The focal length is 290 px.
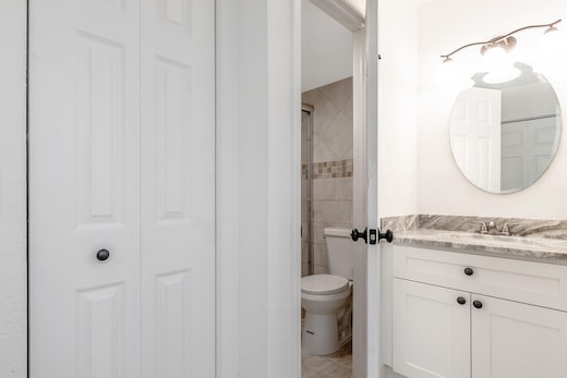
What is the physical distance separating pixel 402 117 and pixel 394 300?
1.21m

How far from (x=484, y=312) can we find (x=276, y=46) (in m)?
1.56

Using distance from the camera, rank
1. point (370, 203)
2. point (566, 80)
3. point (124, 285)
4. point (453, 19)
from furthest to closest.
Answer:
point (453, 19), point (566, 80), point (370, 203), point (124, 285)

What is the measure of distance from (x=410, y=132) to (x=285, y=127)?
1.32 m

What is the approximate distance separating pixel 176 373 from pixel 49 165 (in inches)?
32.8

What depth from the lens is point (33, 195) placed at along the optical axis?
77cm

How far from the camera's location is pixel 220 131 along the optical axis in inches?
47.3

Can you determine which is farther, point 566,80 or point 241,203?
point 566,80

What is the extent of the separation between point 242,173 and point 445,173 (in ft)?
5.11

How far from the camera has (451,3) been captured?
2096 millimetres

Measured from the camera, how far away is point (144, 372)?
98 cm

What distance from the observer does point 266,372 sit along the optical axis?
1.11m

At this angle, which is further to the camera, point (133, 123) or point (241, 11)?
point (241, 11)

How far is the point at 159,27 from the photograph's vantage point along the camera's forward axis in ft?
3.45

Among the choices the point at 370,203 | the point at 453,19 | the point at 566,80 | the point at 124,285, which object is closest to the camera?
the point at 124,285

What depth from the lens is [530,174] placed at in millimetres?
1773

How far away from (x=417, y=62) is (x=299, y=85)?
1.41 meters

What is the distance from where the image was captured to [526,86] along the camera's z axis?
5.96 feet

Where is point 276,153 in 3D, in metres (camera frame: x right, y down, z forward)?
(-0.03, -0.14, 1.17)

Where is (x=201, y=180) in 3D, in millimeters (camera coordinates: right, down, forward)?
(-330, -34, 1156)

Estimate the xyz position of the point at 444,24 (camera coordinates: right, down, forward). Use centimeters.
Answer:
(113, -116, 212)

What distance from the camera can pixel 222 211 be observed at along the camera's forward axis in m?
1.20

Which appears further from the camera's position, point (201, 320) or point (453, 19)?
point (453, 19)
